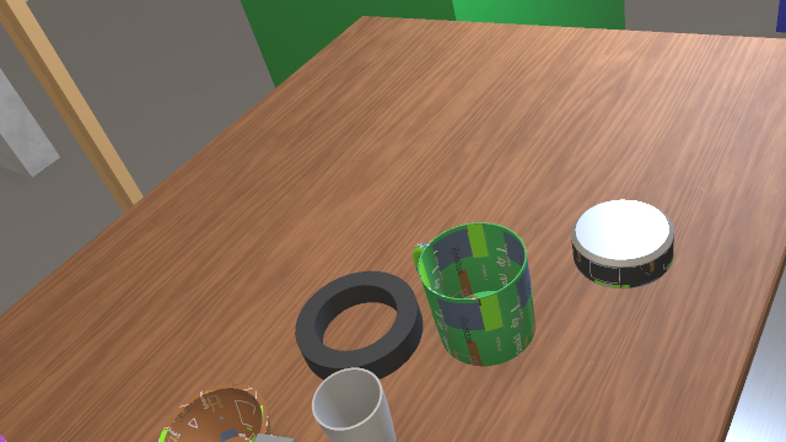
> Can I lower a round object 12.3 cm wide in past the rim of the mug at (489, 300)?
no
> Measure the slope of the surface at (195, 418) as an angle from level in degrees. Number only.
68
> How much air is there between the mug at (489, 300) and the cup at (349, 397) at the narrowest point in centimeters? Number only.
7.4
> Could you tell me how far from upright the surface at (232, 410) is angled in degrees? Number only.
29
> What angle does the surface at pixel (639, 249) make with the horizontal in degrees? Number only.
1
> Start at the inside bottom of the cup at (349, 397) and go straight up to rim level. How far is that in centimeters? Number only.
5.8
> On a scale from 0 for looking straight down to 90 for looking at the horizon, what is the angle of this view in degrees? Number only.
51
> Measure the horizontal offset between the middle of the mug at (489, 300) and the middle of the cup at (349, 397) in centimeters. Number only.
14.3
